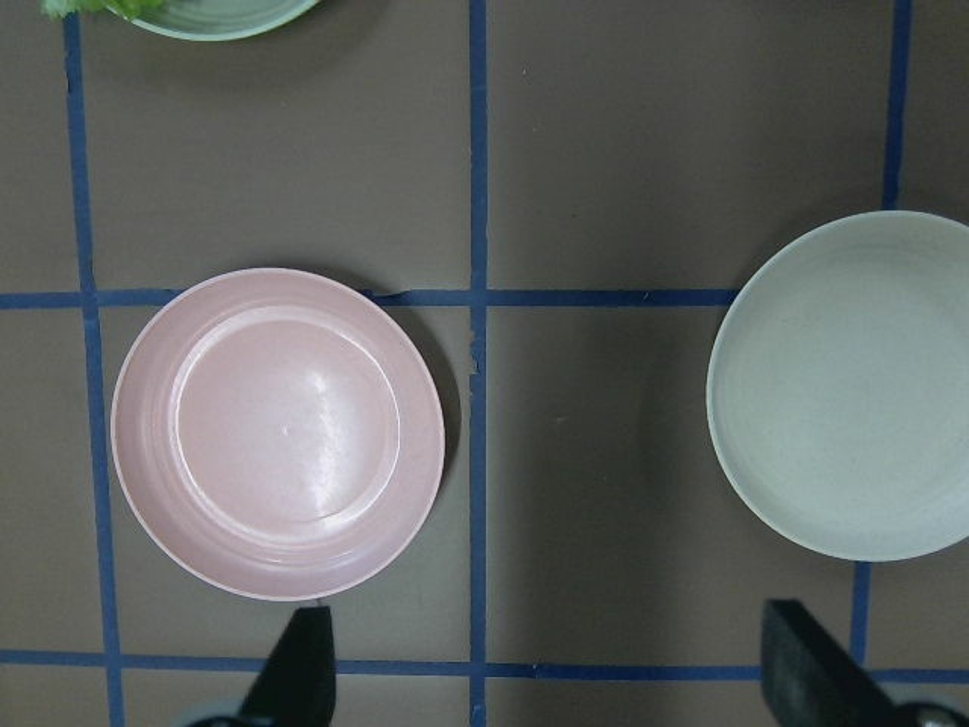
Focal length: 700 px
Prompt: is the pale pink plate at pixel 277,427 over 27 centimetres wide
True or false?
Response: false

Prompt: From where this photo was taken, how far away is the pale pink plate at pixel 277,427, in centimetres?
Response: 44.3 centimetres

